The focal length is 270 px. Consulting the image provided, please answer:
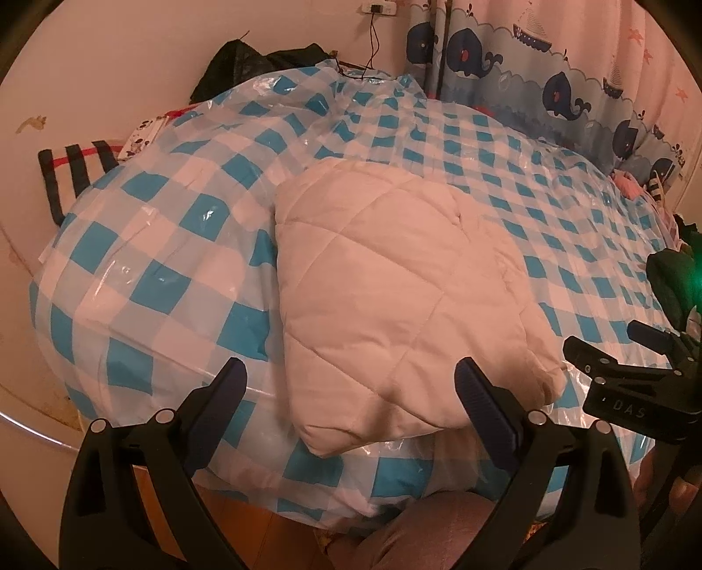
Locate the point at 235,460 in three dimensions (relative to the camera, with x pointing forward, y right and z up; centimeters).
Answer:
(19.9, -10.7, -16.5)

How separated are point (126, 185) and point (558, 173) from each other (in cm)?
111.1

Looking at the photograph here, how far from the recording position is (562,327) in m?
0.316

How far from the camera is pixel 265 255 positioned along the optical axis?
0.322 metres

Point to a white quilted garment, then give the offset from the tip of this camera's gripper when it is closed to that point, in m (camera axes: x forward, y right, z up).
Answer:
(394, 298), offset (0.051, 0.031, 0.025)

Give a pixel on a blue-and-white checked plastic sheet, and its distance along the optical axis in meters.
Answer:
[548,228], 0.508 meters

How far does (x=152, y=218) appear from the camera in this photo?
254mm

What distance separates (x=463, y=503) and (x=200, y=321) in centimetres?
30.8

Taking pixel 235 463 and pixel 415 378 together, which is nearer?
pixel 415 378

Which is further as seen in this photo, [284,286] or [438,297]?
[284,286]

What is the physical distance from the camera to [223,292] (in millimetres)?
269

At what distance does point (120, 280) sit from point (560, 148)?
4.358ft

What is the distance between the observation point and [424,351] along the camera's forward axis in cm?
16.2

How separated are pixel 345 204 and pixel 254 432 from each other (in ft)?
0.752

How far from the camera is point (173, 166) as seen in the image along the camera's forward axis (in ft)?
0.963

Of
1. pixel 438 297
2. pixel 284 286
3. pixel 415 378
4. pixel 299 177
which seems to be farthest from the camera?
pixel 299 177

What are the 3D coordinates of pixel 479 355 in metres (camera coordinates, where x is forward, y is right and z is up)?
(0.167, 0.090, -0.049)

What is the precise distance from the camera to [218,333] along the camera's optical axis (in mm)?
242

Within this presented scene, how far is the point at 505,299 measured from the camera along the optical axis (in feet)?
0.690
